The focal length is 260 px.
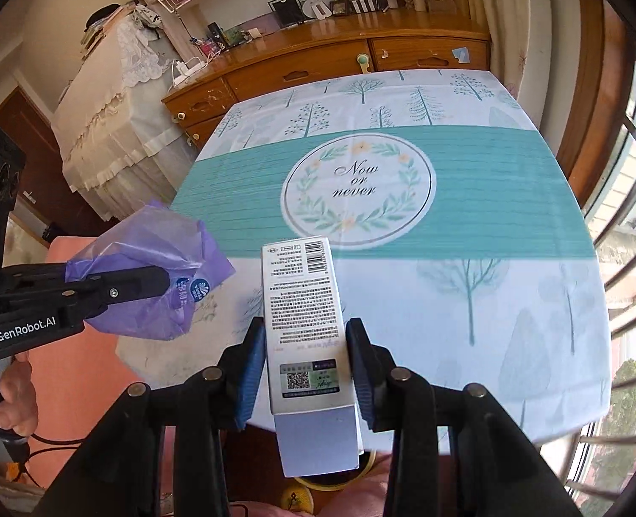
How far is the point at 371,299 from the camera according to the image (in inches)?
9.51

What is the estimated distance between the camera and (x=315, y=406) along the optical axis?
0.09 metres

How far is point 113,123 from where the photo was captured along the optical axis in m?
0.85

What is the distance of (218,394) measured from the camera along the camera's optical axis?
0.228 feet

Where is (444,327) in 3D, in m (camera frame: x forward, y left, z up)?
(0.206, -0.112, -0.061)

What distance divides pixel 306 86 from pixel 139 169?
110.2cm

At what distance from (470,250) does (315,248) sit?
183 millimetres

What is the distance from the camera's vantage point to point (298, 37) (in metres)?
0.65

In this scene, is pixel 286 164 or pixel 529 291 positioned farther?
pixel 286 164

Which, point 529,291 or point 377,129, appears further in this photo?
point 377,129

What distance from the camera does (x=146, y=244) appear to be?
0.14 m

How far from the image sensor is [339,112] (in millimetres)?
417

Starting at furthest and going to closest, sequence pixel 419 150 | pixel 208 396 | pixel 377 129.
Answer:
pixel 377 129, pixel 419 150, pixel 208 396

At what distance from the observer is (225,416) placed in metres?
0.07

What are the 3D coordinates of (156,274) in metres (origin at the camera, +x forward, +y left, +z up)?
(0.136, 0.097, -0.010)

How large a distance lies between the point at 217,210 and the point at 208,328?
187 millimetres

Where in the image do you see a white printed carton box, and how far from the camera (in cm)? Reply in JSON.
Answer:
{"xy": [303, 322], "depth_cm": 11.2}

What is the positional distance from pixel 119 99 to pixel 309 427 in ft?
4.53
